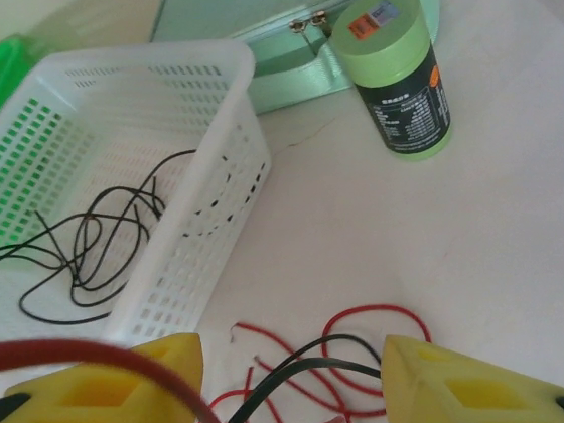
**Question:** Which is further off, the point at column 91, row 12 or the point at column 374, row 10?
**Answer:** the point at column 91, row 12

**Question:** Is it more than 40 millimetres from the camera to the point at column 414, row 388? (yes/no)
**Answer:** yes

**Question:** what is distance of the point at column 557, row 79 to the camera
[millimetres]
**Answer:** 256 millimetres

